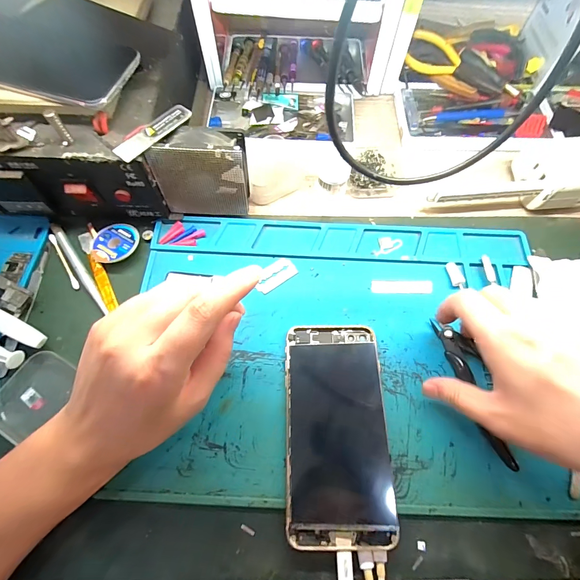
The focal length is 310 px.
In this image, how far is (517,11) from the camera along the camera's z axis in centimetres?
41.0

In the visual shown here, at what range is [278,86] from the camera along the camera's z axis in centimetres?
38.1

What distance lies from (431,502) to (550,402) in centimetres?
12.1

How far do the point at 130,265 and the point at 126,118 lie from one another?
0.419 feet

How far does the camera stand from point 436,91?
0.405 metres

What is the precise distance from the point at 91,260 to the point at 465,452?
0.365 meters

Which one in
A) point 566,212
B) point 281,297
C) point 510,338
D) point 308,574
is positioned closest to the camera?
point 510,338

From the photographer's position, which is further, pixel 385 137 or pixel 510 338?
pixel 385 137

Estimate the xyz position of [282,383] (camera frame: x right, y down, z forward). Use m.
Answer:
(-0.006, 0.078, 0.261)

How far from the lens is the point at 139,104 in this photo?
0.883ft

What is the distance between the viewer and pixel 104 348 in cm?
17.0

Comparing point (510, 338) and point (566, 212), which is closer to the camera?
point (510, 338)

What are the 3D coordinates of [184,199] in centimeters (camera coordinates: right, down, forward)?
(-10.3, -8.8, 30.6)

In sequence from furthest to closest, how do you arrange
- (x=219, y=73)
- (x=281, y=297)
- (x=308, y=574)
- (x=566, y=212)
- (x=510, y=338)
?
(x=219, y=73) → (x=566, y=212) → (x=281, y=297) → (x=308, y=574) → (x=510, y=338)

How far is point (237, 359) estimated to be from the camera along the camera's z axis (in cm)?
26.9

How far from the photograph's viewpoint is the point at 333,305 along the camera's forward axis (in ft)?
0.956

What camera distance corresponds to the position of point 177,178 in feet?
0.927

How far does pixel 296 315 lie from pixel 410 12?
1.119ft

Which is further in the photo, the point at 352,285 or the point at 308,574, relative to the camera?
the point at 352,285

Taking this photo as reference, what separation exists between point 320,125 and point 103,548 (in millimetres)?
450

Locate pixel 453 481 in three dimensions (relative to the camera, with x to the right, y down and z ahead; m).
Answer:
(0.123, 0.144, 0.235)

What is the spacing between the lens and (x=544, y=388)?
16.6 centimetres

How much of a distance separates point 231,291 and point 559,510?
0.930ft
